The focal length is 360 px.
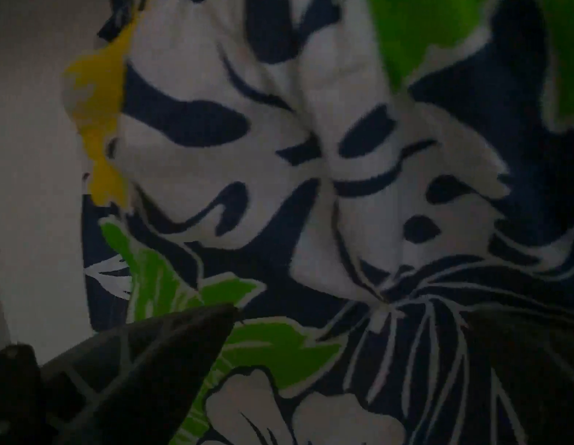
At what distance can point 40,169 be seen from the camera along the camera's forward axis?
0.293 meters

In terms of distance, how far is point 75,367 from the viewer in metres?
0.074

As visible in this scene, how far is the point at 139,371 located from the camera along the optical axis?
0.253 feet

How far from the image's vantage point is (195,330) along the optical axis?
0.096m

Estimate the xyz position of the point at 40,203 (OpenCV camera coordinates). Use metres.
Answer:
(-0.204, -0.015, 0.295)

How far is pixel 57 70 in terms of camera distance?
286mm

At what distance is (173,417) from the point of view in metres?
0.088

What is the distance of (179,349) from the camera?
9.1 cm

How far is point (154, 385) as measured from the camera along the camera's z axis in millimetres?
82

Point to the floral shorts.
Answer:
(293, 153)
